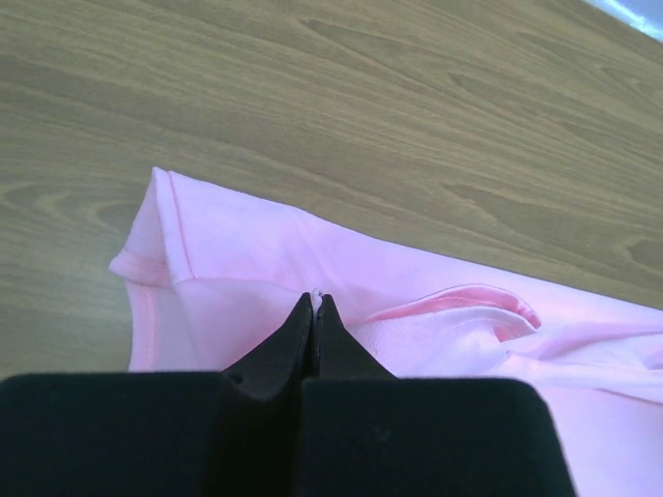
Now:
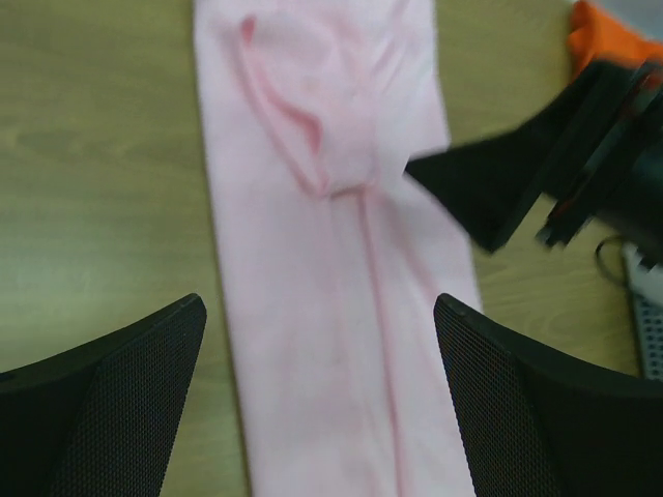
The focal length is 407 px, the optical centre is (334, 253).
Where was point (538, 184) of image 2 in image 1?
moved
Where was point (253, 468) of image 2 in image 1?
out of view
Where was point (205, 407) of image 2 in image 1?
out of view
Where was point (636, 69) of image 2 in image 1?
moved
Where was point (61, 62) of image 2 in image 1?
[334, 182]
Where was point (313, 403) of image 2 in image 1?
out of view
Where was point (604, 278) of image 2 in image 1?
out of view
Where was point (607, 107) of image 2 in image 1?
out of view
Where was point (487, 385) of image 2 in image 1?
on the gripper
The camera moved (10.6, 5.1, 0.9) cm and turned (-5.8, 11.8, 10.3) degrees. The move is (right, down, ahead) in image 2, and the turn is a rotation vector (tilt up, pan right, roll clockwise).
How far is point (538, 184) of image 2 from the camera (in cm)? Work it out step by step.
In image 1: it moved, so can't triangulate
Estimated depth ≈ 18.9 cm
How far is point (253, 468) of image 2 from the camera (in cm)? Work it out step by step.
In image 1: out of view, so can't triangulate
Estimated depth ≈ 27.5 cm
